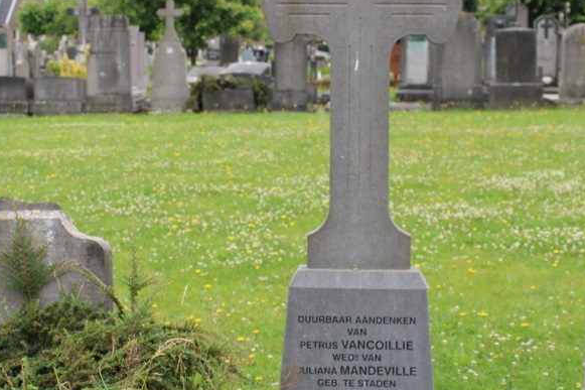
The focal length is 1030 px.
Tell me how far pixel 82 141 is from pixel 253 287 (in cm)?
1114

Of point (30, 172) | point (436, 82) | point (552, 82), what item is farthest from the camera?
point (552, 82)

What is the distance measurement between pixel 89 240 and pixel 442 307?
3460mm

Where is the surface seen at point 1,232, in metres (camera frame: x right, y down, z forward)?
(-1.29, 0.17, 4.64)

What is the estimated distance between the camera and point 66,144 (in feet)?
59.1

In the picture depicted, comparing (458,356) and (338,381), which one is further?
(458,356)

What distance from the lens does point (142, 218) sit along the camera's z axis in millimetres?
10804

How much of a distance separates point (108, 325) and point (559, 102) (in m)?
23.1

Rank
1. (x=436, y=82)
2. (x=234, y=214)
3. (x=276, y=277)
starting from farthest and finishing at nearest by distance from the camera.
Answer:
1. (x=436, y=82)
2. (x=234, y=214)
3. (x=276, y=277)

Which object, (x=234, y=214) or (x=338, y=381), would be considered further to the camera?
(x=234, y=214)

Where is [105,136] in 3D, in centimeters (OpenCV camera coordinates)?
(-345, -108, 1921)

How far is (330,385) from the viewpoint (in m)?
4.55

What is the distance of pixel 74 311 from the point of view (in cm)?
445

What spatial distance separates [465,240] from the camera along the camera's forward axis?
9.65 meters

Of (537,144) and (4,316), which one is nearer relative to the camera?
(4,316)

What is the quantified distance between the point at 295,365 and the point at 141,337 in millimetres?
697

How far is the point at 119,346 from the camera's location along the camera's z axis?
4158mm

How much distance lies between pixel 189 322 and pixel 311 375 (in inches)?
23.5

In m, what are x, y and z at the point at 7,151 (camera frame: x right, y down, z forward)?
(-4.60, -0.70, 16.91)

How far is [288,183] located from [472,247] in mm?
4117

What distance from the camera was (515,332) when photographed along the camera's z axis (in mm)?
6886

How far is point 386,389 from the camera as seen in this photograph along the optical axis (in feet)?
14.8

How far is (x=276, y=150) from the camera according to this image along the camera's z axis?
16.7 m
